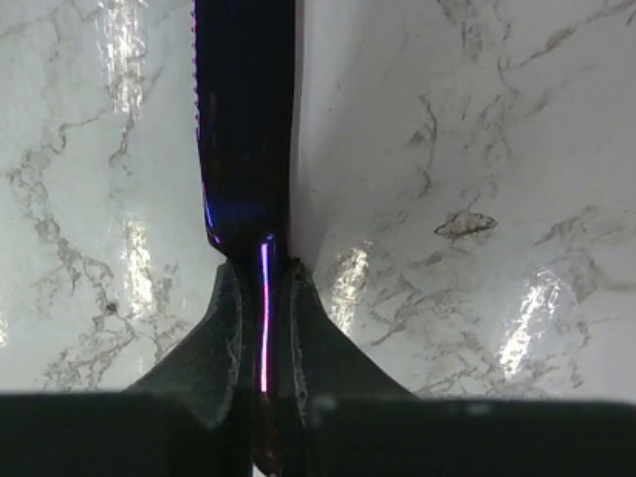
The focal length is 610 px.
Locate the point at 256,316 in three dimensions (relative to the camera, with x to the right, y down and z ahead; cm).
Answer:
(-1.1, 1.4, 11.0)

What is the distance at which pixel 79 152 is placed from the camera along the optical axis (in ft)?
0.433

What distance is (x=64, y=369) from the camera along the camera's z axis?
0.605 ft

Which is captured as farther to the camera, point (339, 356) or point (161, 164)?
point (161, 164)

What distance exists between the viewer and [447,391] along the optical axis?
7.00 inches

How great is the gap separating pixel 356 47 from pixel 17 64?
6.9 centimetres

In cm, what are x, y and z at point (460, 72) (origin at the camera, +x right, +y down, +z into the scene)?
(2.7, -3.2, 11.5)

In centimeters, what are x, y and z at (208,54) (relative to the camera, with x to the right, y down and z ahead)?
(-2.1, -3.5, 11.2)

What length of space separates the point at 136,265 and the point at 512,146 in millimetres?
94

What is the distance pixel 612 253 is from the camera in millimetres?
142

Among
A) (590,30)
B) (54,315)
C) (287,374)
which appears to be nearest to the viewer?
(287,374)

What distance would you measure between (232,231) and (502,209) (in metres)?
0.060

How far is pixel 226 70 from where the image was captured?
4.40 inches

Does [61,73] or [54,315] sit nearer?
[61,73]

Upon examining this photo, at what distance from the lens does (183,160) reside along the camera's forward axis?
13.2 centimetres

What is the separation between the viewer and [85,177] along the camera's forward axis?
0.136 metres

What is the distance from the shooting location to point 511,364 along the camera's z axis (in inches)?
6.63

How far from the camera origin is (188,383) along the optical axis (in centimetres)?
8.1

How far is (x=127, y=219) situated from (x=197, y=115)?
0.035 m

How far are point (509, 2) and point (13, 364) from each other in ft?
0.561

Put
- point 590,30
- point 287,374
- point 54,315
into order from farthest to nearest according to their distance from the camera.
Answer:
1. point 54,315
2. point 590,30
3. point 287,374

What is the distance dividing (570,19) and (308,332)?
0.235 feet

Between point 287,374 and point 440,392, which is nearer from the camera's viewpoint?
point 287,374
